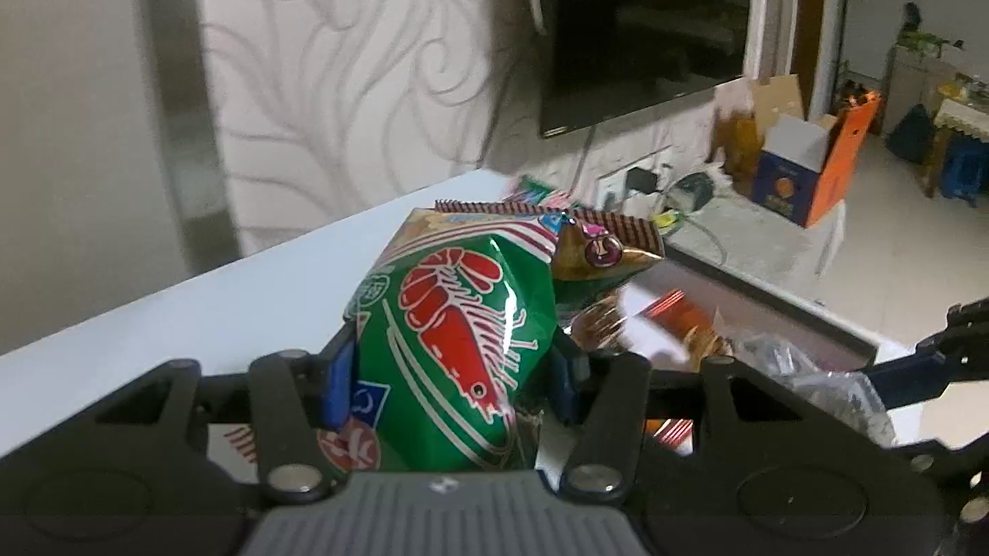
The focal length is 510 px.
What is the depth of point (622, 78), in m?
0.817
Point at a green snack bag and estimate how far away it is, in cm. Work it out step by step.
Location: (455, 312)
Edges: (356, 334), (547, 347)
Size in pixels = √((547 - 356)² + (347 - 334)²) = 191 px
Actual size ≈ 4.6 cm
Depth = focal length × actual size / size in pixels = 510 × 4.6 / 191 = 12.3 cm
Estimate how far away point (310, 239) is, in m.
0.461
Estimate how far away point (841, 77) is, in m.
3.638
